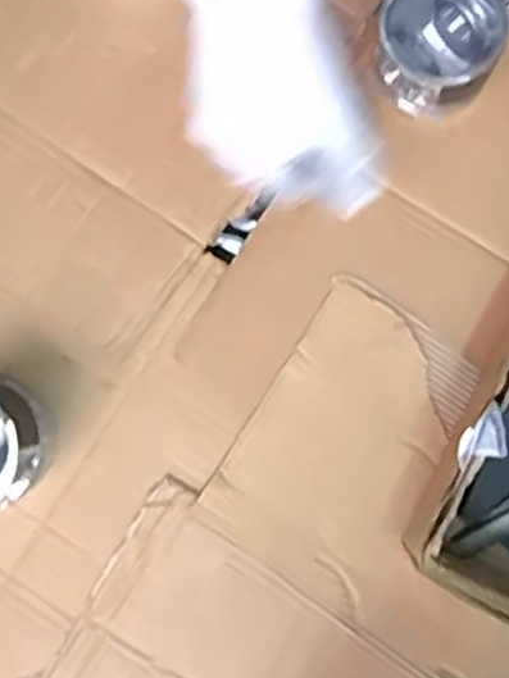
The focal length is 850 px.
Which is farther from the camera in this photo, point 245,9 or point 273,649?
point 273,649

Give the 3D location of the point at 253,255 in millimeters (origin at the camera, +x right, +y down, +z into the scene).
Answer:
(0, -60, 602)

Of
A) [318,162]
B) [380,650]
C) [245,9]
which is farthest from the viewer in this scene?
[380,650]

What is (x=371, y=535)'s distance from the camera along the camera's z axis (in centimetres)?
58.2

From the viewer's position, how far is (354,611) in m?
0.58

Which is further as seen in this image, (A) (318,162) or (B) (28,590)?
(B) (28,590)

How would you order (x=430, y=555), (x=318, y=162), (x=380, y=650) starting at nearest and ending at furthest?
(x=318, y=162) < (x=430, y=555) < (x=380, y=650)

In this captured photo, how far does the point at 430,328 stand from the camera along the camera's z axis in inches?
23.05

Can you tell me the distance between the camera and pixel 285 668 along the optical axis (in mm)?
587

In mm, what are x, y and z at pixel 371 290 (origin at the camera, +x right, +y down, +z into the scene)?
(82, -35, 593)

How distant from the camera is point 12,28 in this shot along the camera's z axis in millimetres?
628

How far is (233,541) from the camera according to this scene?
58.6 cm

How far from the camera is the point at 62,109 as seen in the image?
613 mm

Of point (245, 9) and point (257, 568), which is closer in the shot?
point (245, 9)

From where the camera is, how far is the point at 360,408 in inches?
23.08

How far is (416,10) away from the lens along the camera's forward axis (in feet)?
1.84

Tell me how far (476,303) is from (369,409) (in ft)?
0.34

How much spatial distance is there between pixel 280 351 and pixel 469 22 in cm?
25.9

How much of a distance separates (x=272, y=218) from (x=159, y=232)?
0.262ft

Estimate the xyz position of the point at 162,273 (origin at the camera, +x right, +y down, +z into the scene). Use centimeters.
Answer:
(-6.4, -4.7, 60.4)

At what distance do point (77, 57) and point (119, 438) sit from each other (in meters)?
0.28

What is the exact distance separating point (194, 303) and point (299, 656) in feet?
0.79

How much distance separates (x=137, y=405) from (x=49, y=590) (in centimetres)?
12.9
